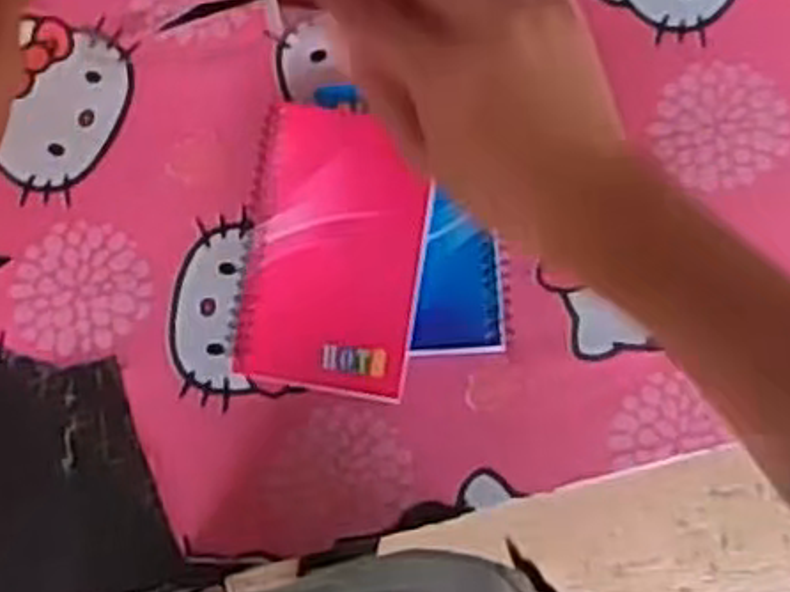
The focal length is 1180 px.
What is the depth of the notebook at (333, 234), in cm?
56.0
